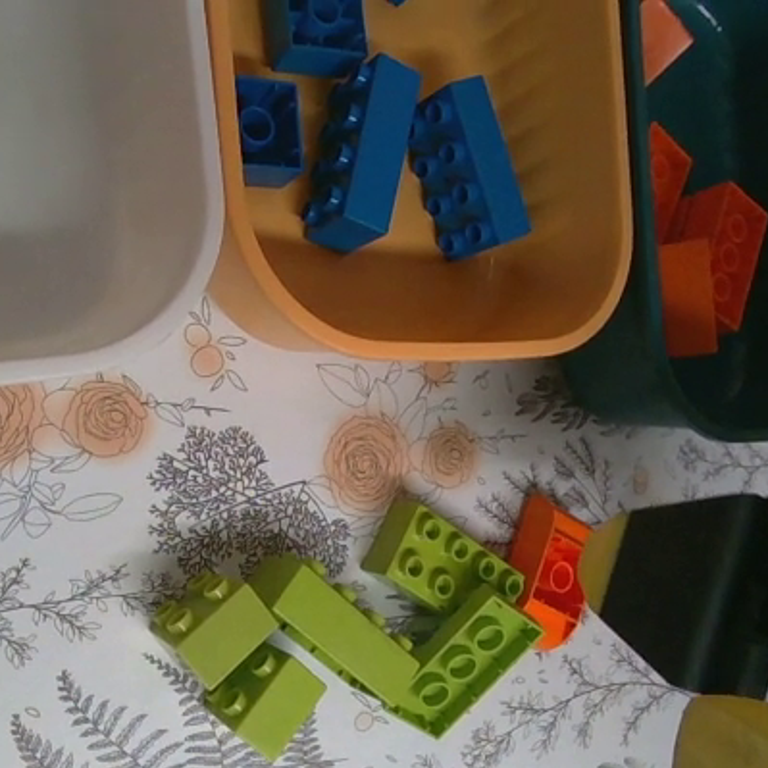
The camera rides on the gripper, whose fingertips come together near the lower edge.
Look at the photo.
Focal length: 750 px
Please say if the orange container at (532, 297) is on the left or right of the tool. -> right
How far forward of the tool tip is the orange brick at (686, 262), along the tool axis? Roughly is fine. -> 0.25 metres.
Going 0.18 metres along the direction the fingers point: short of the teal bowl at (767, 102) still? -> Yes
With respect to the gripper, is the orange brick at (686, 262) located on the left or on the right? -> The orange brick at (686, 262)? right.
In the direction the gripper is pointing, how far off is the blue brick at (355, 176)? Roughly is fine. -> Around 0.21 metres to go.
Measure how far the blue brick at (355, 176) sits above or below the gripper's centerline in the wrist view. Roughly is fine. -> Just 0.05 metres up.
